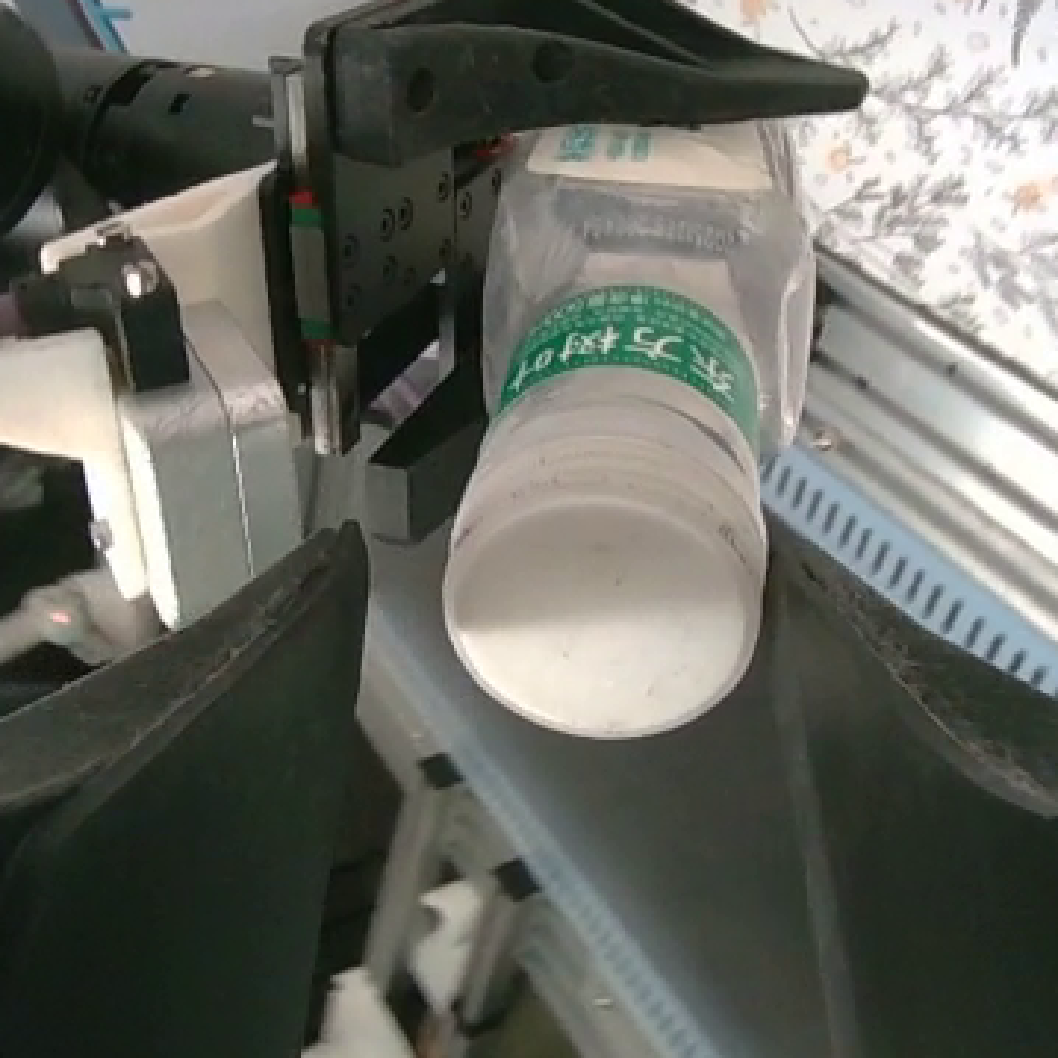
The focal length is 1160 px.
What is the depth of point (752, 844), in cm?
63.8
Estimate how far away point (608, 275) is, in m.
0.197
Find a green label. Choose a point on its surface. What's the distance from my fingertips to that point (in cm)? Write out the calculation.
Where the fingertips would meet: at (563, 554), depth ≈ 14.9 cm
Green label: at (614, 328), depth ≈ 17.7 cm
Ahead = object depth − fingertip depth = 17.7 − 14.9 = 2.8 cm
Right of the fingertips ≈ 0.7 cm
Down from the fingertips ≈ -3.1 cm
Distance = √(ahead² + right² + down²) = √(2.8² + 0.7² + (-3.1)²) = 4.2 cm
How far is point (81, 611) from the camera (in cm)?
137.3
